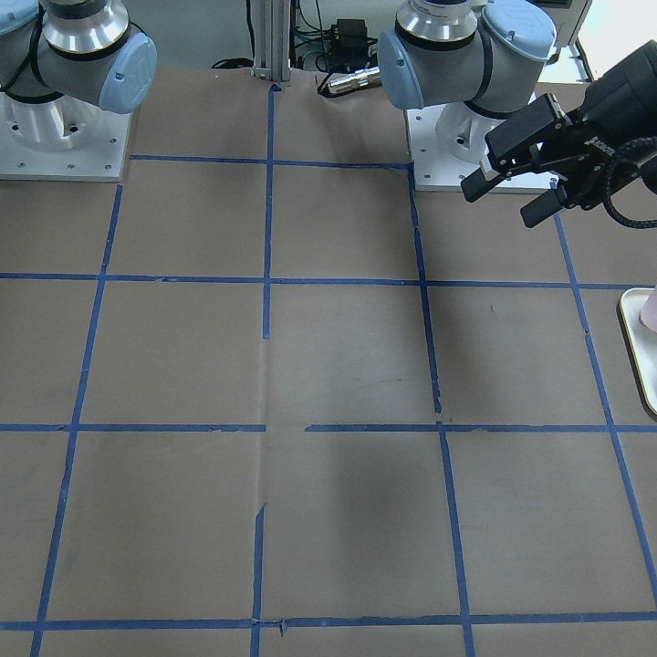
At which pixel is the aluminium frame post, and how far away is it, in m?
(270, 18), 1.093 m
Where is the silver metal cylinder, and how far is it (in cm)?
(362, 78), 118.0 cm
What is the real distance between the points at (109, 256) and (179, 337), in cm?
18.6
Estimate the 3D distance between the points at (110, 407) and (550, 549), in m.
0.60
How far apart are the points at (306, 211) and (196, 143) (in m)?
0.24
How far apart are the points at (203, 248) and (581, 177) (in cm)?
60.3
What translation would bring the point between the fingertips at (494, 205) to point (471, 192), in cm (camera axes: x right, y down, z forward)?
-3.1, -0.3, -4.0
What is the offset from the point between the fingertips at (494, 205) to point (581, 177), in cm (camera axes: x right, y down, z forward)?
6.3, -1.5, -4.3
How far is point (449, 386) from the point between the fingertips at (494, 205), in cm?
36.8
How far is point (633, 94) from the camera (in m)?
0.47
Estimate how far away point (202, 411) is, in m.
0.86
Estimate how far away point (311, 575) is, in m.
0.76
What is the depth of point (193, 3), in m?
2.36
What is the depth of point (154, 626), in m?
0.73
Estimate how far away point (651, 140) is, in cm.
48.0
